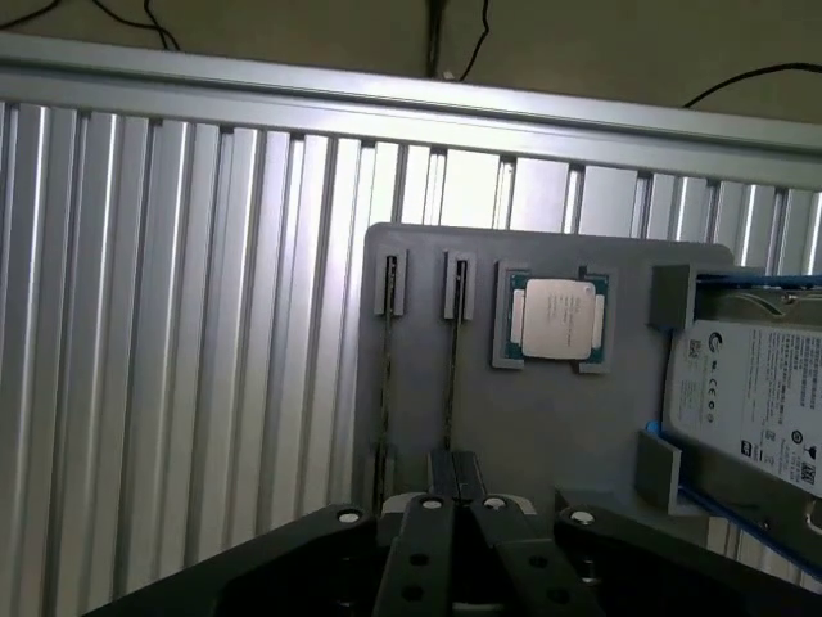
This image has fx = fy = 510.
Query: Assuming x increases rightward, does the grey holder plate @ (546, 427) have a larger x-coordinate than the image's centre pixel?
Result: yes
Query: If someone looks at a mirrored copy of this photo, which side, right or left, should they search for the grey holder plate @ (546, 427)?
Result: left
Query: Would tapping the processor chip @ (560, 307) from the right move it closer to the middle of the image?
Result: yes
